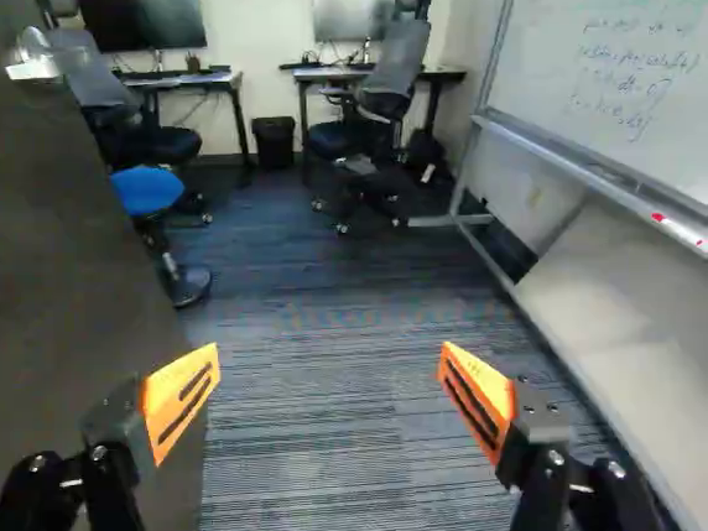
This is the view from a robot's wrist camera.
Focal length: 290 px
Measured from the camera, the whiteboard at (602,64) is 82cm away.
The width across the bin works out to 31cm.
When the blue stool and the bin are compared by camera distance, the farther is the bin.
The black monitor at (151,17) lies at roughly 202cm from the camera.
